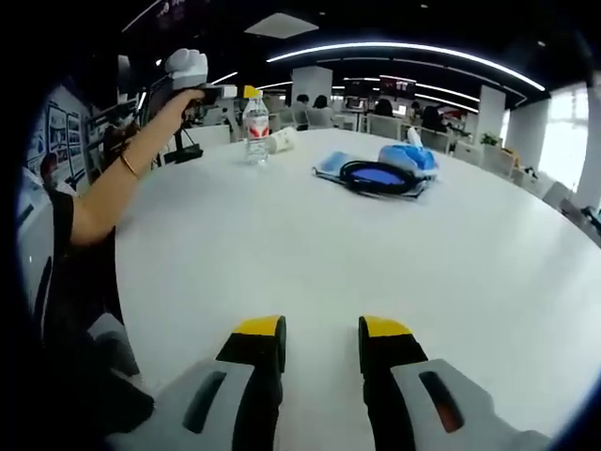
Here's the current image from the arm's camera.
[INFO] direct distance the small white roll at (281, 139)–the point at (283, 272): 45 cm
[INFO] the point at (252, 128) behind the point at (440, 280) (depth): 23 cm
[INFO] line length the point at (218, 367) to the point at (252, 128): 45 cm
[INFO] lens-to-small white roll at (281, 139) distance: 51 cm
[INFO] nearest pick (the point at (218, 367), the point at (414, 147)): The point at (218, 367)
